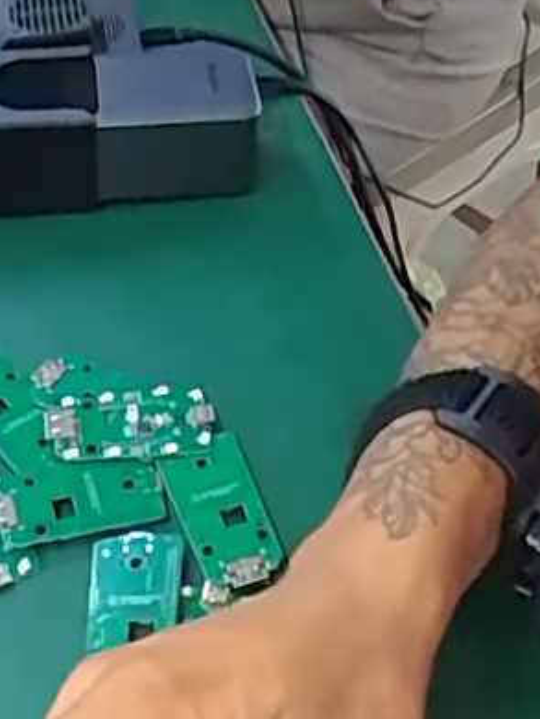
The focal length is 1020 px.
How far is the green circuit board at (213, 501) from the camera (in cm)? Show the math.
Opposite edges: (196, 453), (252, 586)
Physical size ≈ 5.3 cm
Apparent size = √((252 - 196)² + (586 - 453)²) = 144 px
Distance from the camera = focal length × physical size / apparent size = 1020 × 5.3 / 144 = 37.5 cm
